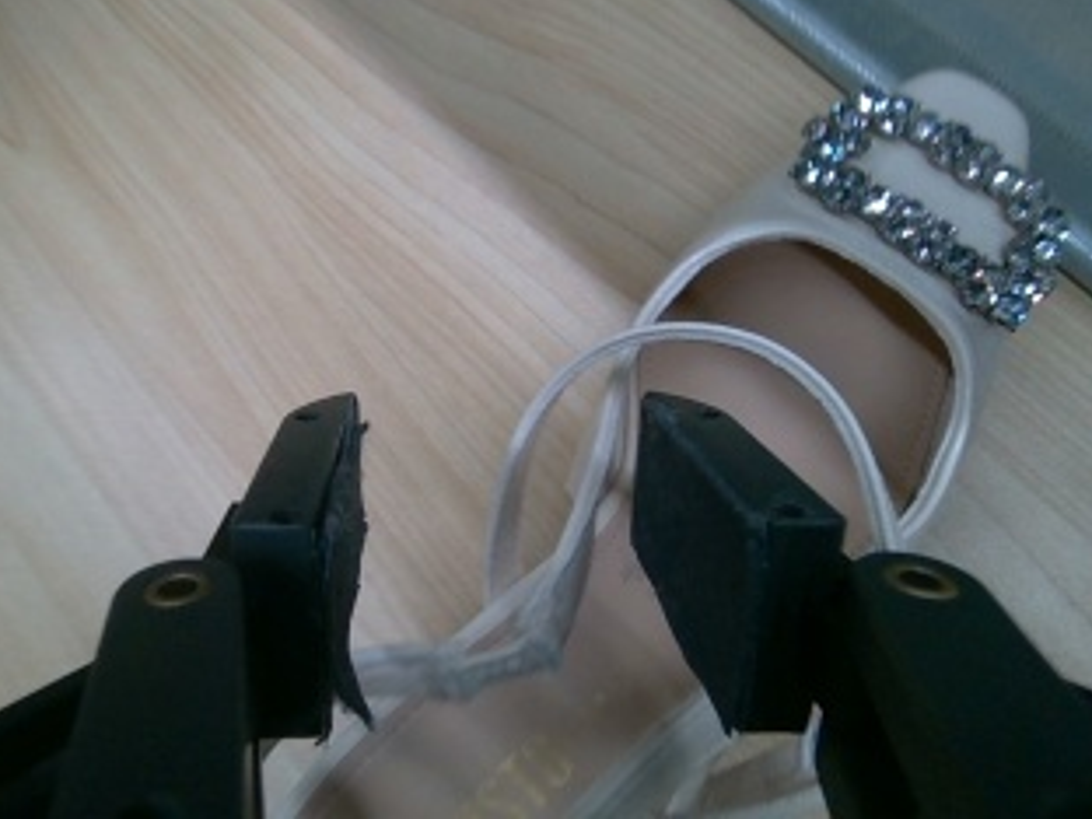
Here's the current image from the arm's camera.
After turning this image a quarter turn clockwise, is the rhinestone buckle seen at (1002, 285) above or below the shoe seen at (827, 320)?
below
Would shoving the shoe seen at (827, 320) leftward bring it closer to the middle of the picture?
yes
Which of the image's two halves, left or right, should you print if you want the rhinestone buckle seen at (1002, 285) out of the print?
left
